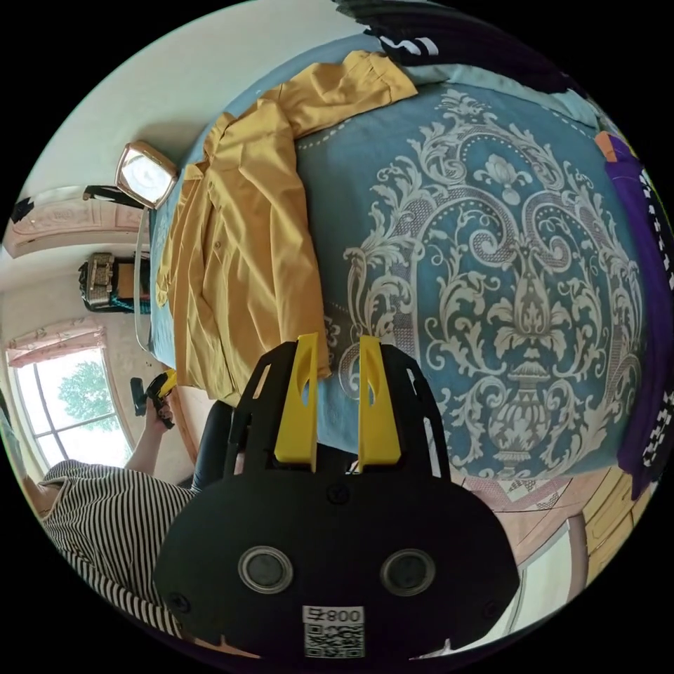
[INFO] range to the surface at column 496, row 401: 13.8cm.
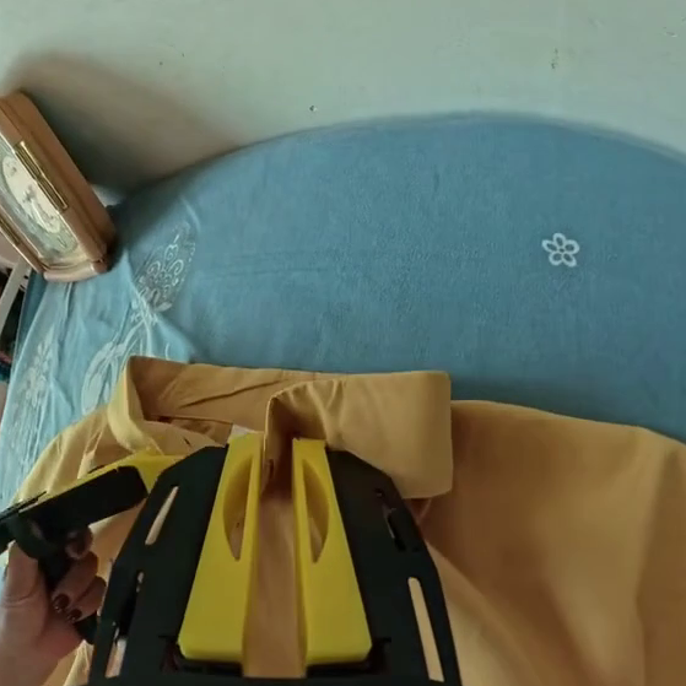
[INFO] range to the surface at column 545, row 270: 20.1cm.
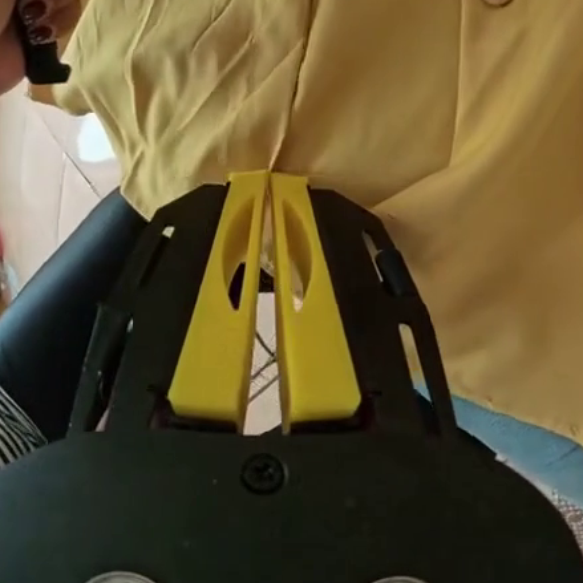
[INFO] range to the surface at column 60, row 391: 27.8cm.
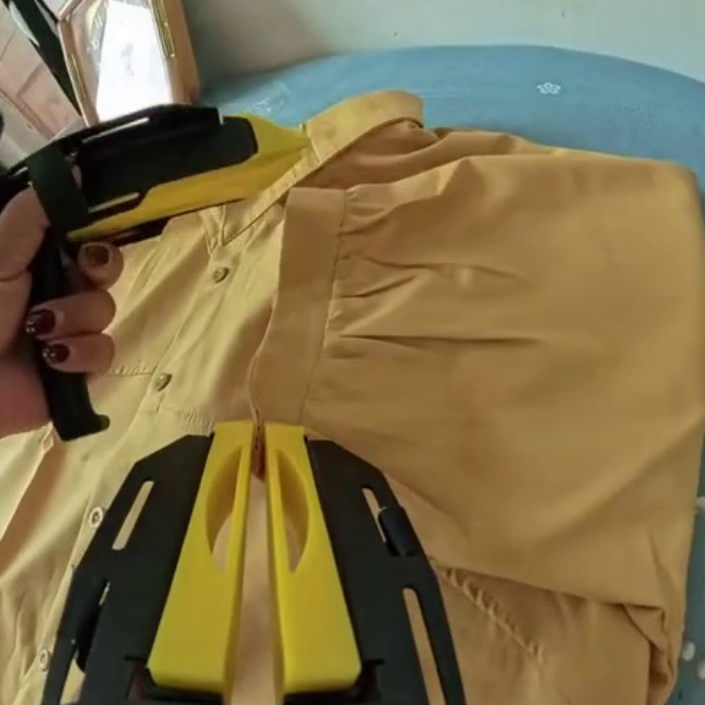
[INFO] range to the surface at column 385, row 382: 20.0cm.
